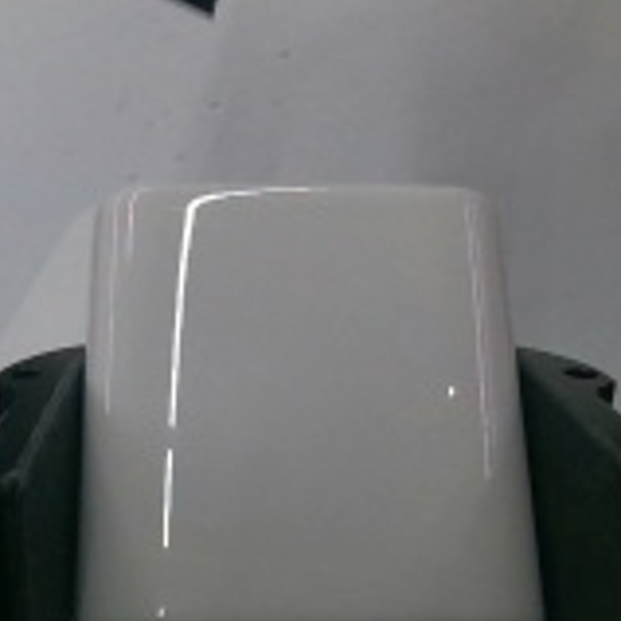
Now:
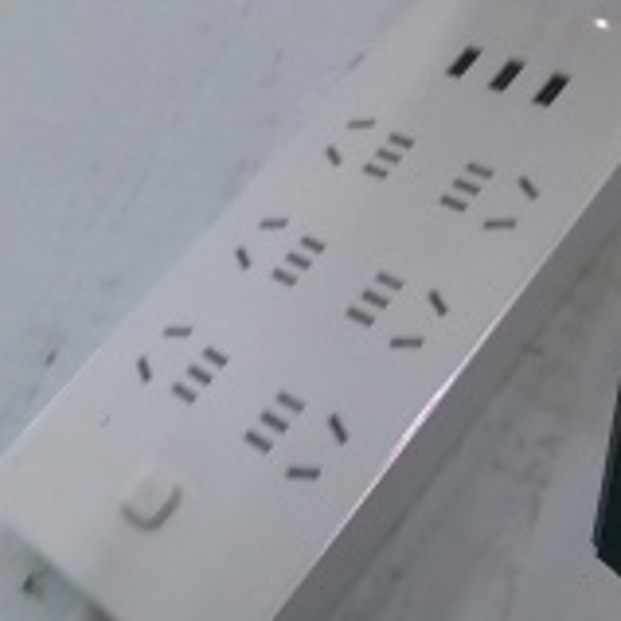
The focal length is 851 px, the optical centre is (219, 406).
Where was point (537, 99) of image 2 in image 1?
hidden
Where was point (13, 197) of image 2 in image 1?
out of view
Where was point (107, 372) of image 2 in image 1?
out of view
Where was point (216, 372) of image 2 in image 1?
out of view
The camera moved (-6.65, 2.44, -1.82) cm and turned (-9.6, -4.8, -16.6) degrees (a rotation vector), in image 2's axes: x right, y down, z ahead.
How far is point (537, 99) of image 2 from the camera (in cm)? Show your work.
In image 1: hidden, so can't triangulate
Depth by eye ~ 23.6 cm
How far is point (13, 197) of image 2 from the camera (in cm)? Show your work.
In image 1: out of view, so can't triangulate
Depth by eye ~ 32.1 cm
